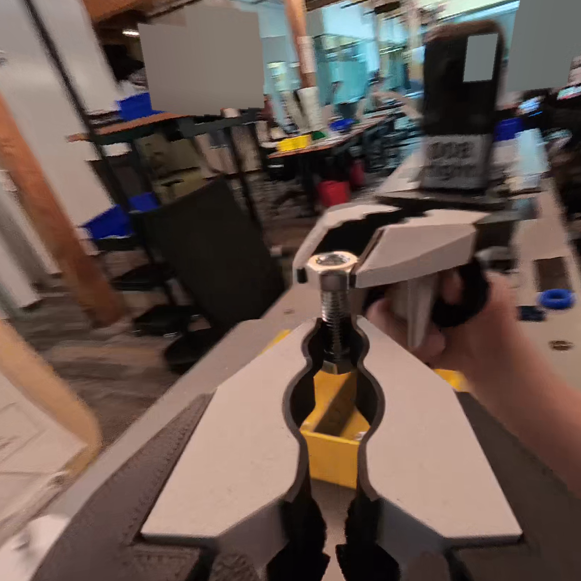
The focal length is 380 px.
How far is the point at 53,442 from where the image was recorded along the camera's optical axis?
0.42 m

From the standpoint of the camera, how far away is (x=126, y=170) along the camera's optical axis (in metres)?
3.13

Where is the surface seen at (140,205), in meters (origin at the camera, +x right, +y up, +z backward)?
(-0.828, 0.447, -2.433)

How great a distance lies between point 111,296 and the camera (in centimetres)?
319.8

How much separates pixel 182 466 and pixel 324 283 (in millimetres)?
67

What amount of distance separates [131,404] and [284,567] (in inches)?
75.92

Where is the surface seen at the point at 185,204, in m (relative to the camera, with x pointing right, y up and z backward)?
(-0.276, 0.218, -1.156)

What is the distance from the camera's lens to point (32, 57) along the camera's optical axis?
4.94m

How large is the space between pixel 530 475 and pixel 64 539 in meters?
0.08

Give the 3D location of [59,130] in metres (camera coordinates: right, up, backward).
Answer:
(-2.537, 1.707, -5.088)

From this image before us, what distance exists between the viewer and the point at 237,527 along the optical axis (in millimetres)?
61

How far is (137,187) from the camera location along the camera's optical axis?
121.61 inches

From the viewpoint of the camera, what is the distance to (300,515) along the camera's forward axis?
0.231 feet

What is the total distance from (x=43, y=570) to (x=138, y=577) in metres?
0.01

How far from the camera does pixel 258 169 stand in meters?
4.61

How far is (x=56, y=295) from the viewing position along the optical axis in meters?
4.29
